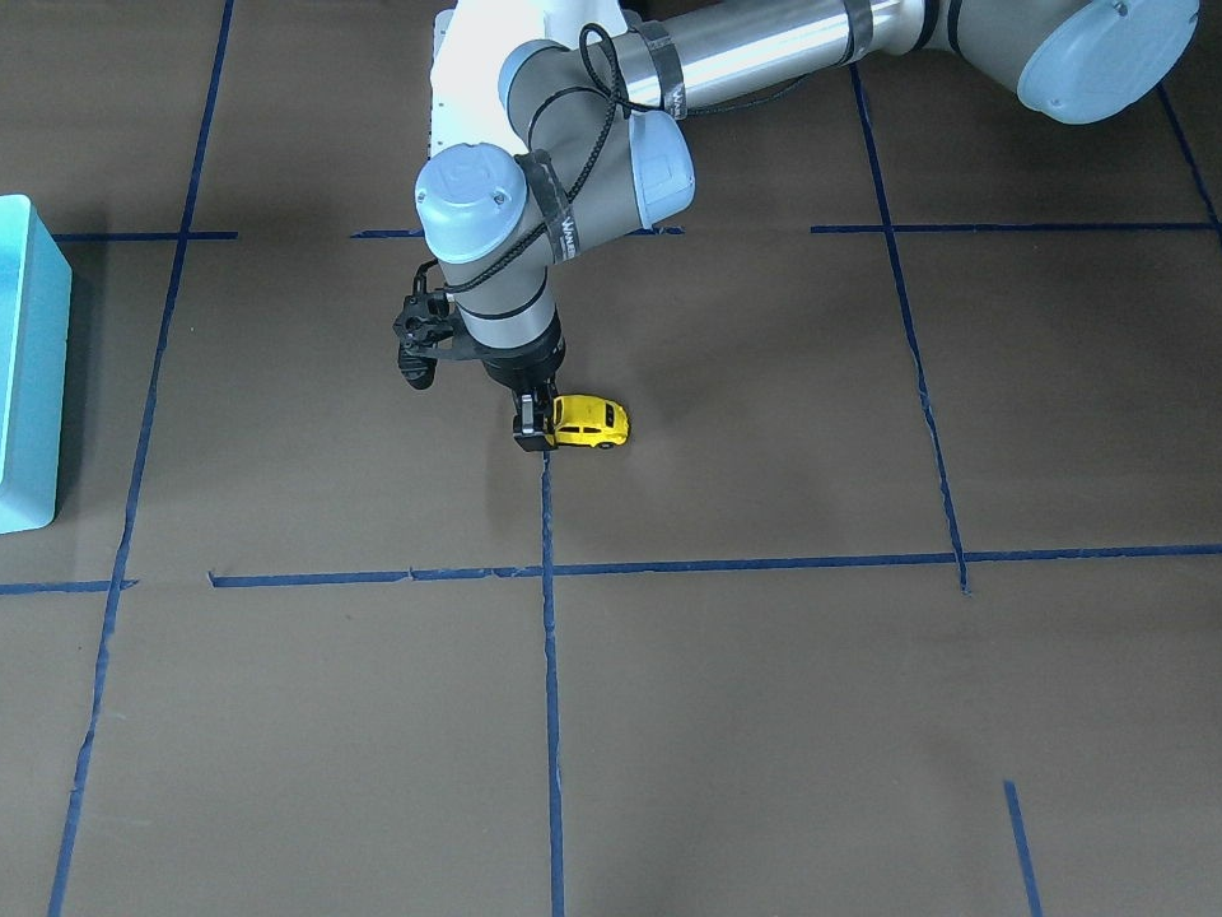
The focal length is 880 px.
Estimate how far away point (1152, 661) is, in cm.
82.0
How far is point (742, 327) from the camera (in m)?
0.958
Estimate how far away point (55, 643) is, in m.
0.786
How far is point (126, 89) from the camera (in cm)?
106.1
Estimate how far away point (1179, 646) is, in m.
0.831
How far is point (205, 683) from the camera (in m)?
0.780
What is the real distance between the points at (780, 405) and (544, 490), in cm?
26.4
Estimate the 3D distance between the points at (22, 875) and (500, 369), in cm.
56.1
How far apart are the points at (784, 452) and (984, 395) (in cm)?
23.2
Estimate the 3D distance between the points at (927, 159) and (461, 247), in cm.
70.5
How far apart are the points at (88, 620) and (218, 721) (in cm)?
15.8
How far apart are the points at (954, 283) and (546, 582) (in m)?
0.571
